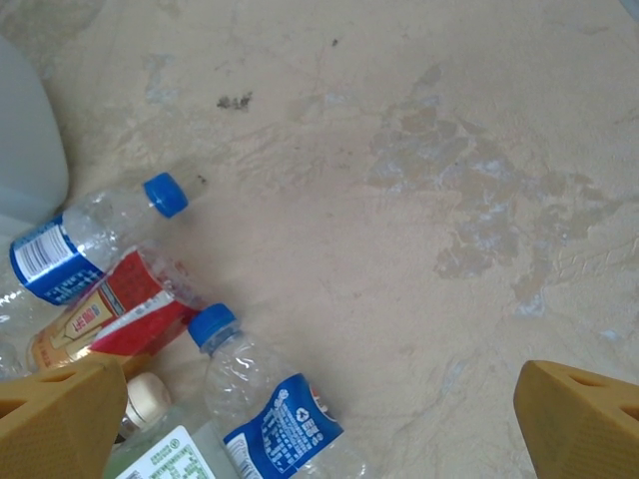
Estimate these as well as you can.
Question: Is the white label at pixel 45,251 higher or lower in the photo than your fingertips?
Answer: Higher.

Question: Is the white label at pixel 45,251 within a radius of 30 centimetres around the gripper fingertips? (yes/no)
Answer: Yes.

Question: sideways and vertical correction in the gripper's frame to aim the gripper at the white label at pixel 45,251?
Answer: Left: 18.0 centimetres, down: 5.1 centimetres.

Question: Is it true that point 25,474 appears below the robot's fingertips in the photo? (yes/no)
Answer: Yes.

